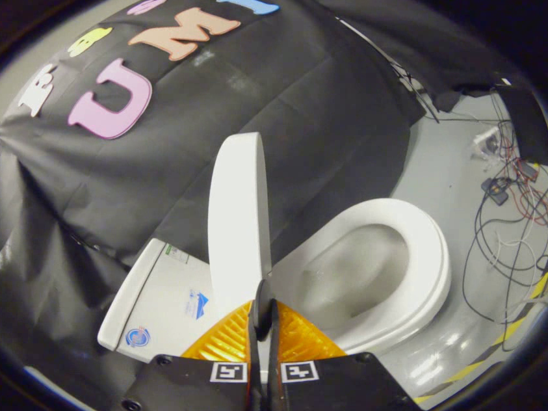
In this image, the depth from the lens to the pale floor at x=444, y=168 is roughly 63.9 cm.
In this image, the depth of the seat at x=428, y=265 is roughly 19.9 cm.
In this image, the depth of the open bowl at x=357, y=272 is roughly 37.7 cm.
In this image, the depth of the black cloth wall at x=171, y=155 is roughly 58.3 cm.
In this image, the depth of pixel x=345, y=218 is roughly 38.2 cm.
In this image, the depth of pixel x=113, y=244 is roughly 57.9 cm.
